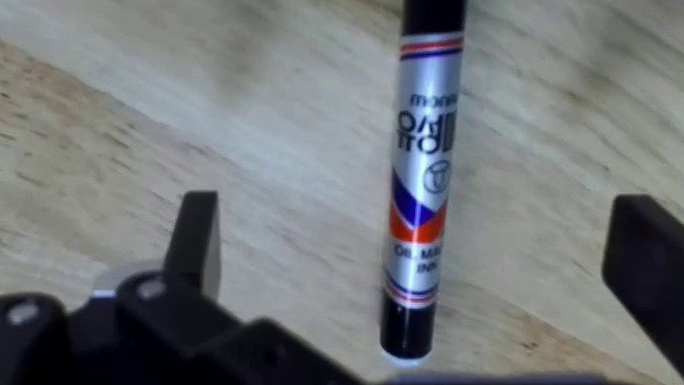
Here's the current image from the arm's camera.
Q1. What's the 3D distance the marker @ x=428, y=98 to the surface at x=107, y=81? (Unit: centimeters)
A1. 8.6

Q2. The surface at x=420, y=48: how much farther than the surface at x=224, y=338? (Unit: centimeters)
A2. 7.8

Q3. closest to cam between the marker @ x=428, y=98 and the surface at x=136, y=220?
A3. marker @ x=428, y=98

Q4. Is the gap between the camera and the surface at x=572, y=3 smaller than 50 centimetres? (yes/no)
A4. yes

Q5. what is distance of the surface at x=172, y=16 to the camera
(Unit: centimeters)
A5. 18.3

Q6. Determine the distance from the surface at x=136, y=220 to the surface at x=172, y=16. (Unit: centimeters)
A6. 6.4

Q7. quick q: the surface at x=427, y=124 under 10 centimetres from the cam? (yes/no)
A7. no

